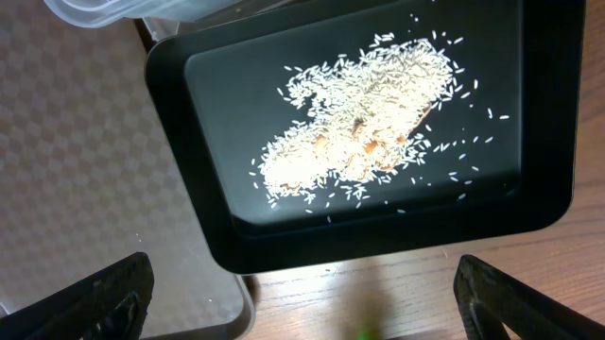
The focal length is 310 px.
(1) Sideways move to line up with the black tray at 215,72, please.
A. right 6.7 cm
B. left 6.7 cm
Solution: B.
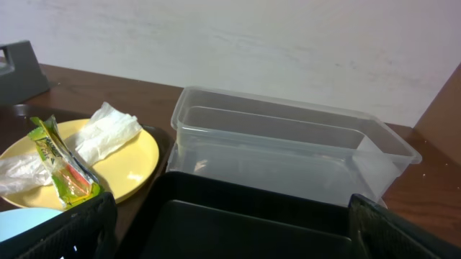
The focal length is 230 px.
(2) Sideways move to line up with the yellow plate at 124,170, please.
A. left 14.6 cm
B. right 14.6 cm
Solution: A.
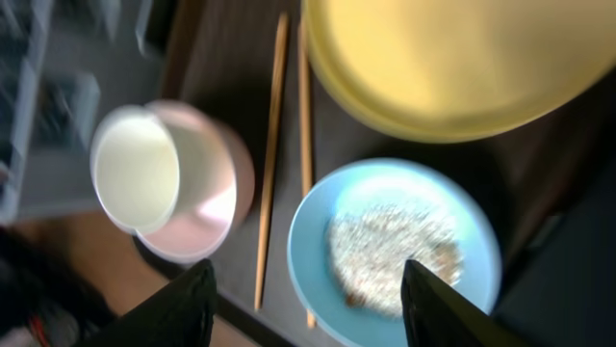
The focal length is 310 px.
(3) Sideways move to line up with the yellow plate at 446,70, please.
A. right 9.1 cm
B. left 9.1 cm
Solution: A.
